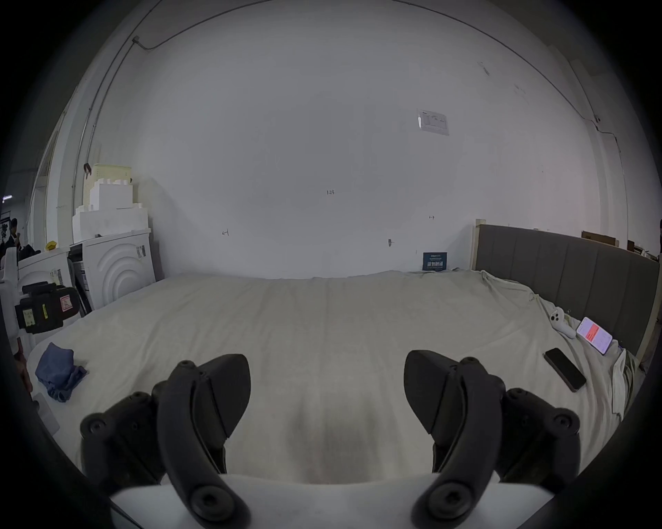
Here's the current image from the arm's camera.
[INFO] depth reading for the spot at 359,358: 40.5 cm
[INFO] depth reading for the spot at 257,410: 26.0 cm
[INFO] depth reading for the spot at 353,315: 60.7 cm
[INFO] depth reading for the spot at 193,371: 6.2 cm
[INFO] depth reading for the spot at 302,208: 104.7 cm
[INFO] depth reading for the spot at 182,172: 96.7 cm
